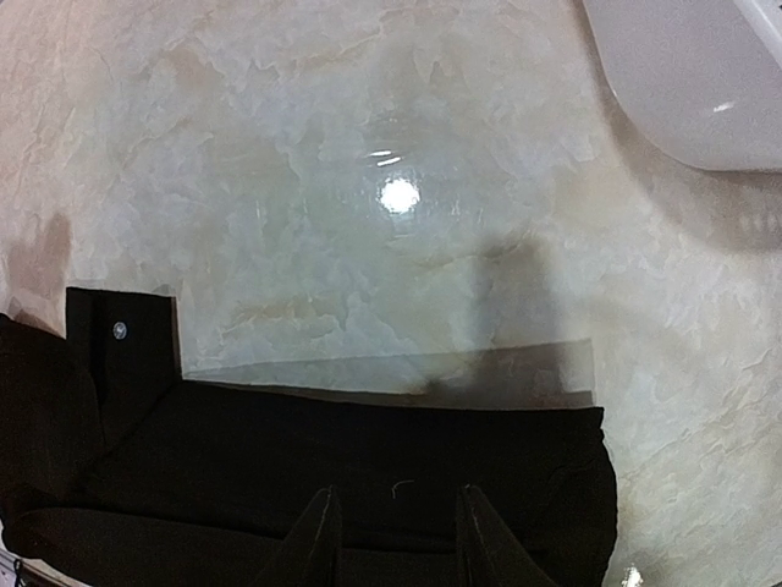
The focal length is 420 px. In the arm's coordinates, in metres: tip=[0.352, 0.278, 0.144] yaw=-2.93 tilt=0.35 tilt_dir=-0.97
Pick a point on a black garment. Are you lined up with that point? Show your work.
Black garment: pixel (144, 476)
Going straight down, the gripper lands at: (429, 362)
Error right in the image ≈ -0.209 m
Error up in the image ≈ -0.098 m
Image right, in the arm's axes = (cos(yaw), sin(yaw)) = (cos(-2.93), sin(-2.93)) = (-0.978, -0.210)
Image up, in the arm's axes = (-sin(yaw), cos(yaw)) = (0.210, -0.978)
Move = error right * image right + error up * image up = -0.209 * (-0.978, -0.210) + (-0.098) * (0.210, -0.978) = (0.184, 0.140) m
Goal = tip + move = (0.352, 0.278) + (0.184, 0.140) = (0.536, 0.418) m
Length of the move = sqrt(0.184^2 + 0.140^2) = 0.231 m
Lined up (within 0.02 m)? 0.231 >= 0.02, so no
